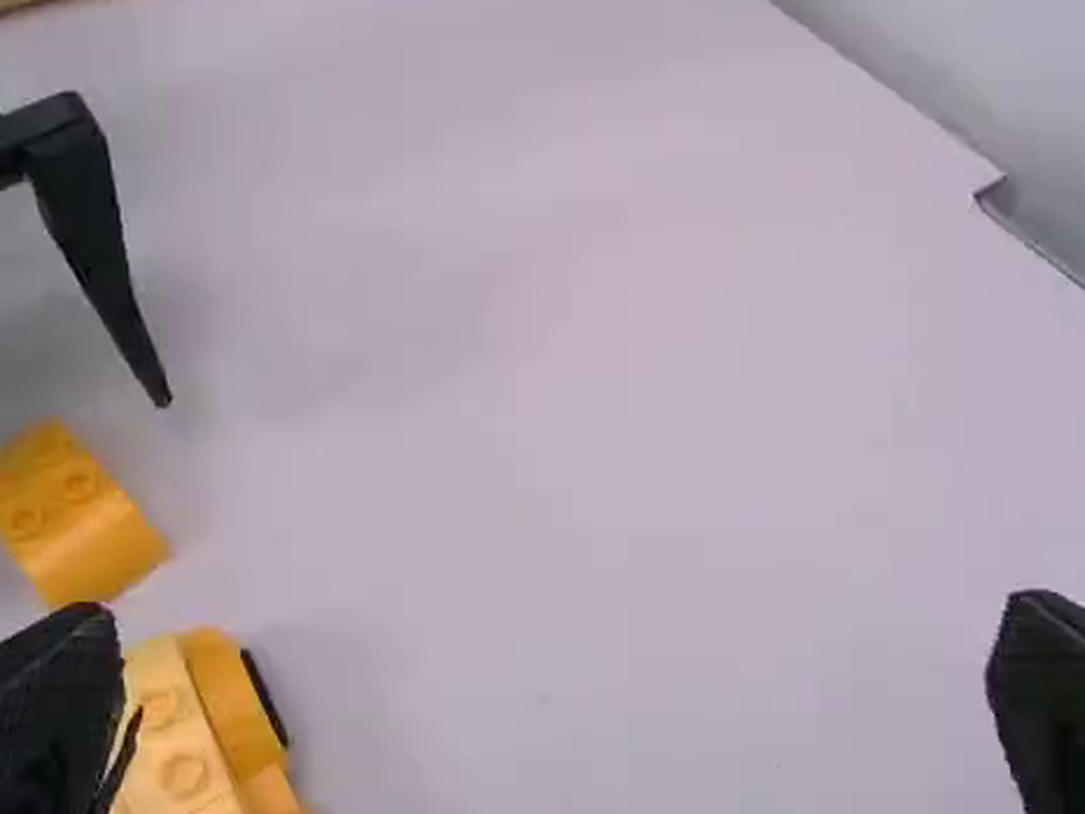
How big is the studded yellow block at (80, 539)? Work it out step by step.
Actual size: about 5.4 cm
Endpoints: (9, 444), (120, 591)
Size in the image = sqrt((120 - 9)^2 + (591 - 444)^2) = 184 px
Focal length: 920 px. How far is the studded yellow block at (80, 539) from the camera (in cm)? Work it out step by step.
Distance = focal length * actual size / size in the image = 920 * 5.4 / 184 = 27.0 cm
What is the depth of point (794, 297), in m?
0.36
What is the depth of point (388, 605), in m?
0.27
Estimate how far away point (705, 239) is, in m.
0.37
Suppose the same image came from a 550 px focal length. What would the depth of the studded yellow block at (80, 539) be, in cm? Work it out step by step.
Distance = focal length * actual size / size in the image = 550 * 5.4 / 184 = 16.1 cm
